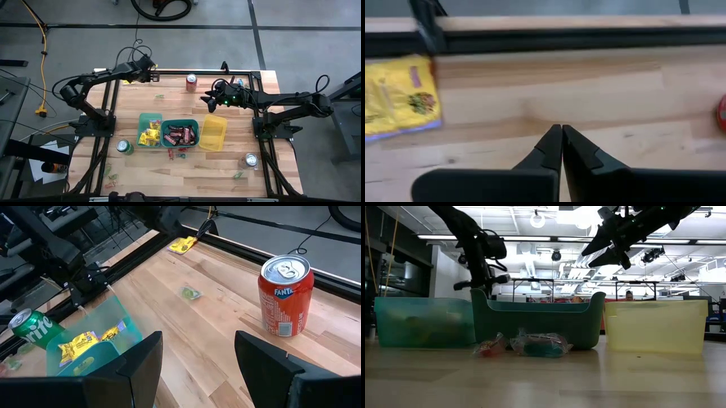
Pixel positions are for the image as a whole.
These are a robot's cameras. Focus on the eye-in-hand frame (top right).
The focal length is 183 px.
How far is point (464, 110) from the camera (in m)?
0.19
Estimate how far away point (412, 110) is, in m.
0.18
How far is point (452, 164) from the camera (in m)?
0.18
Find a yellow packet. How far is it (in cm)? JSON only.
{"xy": [399, 94], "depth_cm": 18.0}
